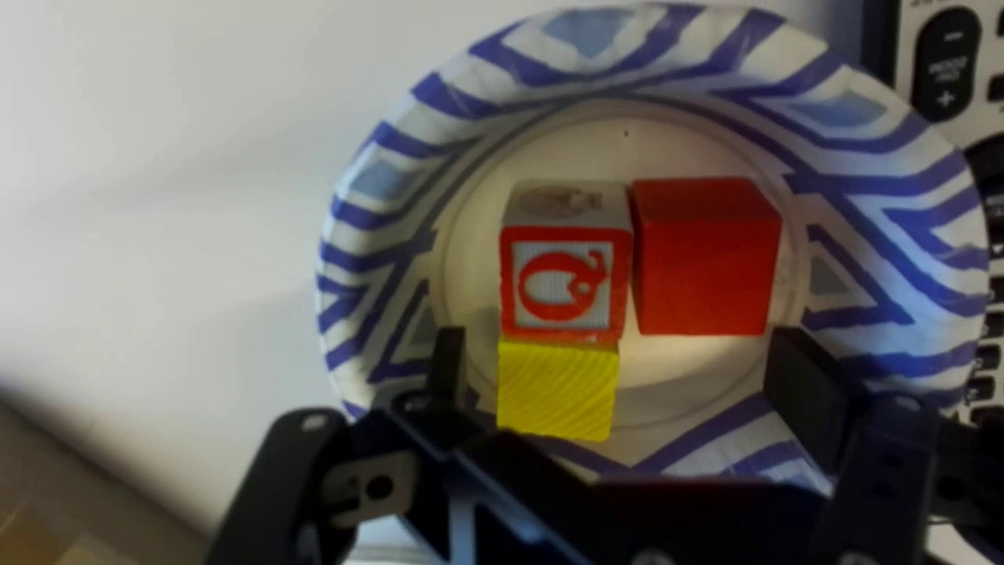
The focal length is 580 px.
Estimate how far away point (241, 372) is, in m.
0.190
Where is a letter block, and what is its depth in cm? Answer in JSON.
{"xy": [565, 267], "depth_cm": 13.2}
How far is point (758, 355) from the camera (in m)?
0.170
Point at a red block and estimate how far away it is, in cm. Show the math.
Location: (703, 259)
Edges: (705, 178), (705, 335)
Apparent span = 335 - 178 = 157 px
Physical span ≈ 3.9 cm
Depth = focal length × physical span / apparent span = 580 × 3.9 / 157 = 14.4 cm
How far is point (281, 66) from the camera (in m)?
0.144
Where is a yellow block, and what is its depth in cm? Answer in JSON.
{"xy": [558, 389], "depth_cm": 14.6}
